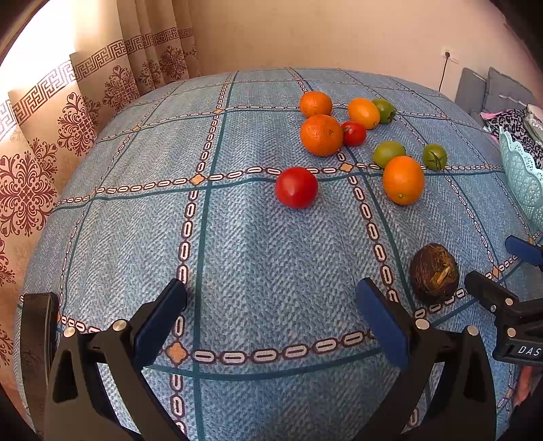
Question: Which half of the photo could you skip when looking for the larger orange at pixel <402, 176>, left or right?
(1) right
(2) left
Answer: (2) left

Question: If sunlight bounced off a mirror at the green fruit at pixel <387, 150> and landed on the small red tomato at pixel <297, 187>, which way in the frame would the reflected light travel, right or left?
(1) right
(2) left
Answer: (2) left

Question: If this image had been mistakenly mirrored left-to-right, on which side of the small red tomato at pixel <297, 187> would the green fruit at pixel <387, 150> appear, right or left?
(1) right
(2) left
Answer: (2) left

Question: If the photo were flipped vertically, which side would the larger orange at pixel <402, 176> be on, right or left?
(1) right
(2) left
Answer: (1) right

